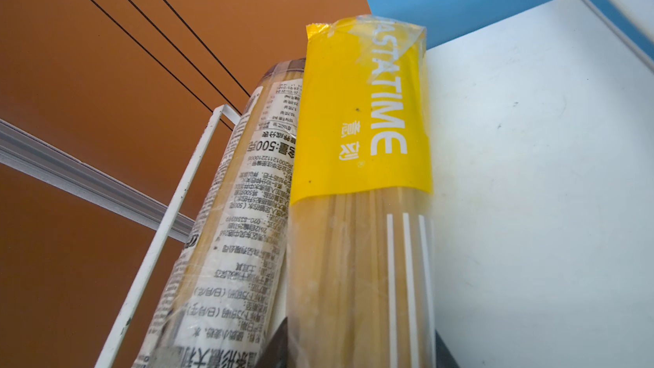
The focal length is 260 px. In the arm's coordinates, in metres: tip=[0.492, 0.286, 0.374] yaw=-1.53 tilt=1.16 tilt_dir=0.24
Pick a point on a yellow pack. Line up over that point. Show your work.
Yellow pack: at (361, 237)
Going straight down, the gripper lands at: (358, 330)
Gap right in the image ~ 0.013 m
Gap up in the image ~ 0.019 m
Image right, in the arm's axes = (cos(yaw), sin(yaw)) = (cos(-1.53), sin(-1.53)) = (0.041, -0.999)
Image up, in the arm's axes = (-sin(yaw), cos(yaw)) = (0.999, 0.041)
Move = gap right * image right + gap up * image up = 0.013 * (0.041, -0.999) + 0.019 * (0.999, 0.041) = (0.020, -0.012) m
Goal = tip + move = (0.492, 0.286) + (0.020, -0.012) = (0.512, 0.274) m
Distance to move = sqrt(0.020**2 + (-0.012)**2) = 0.023 m
Lined up before moving (within 0.02 m)? 0.023 >= 0.02, so no
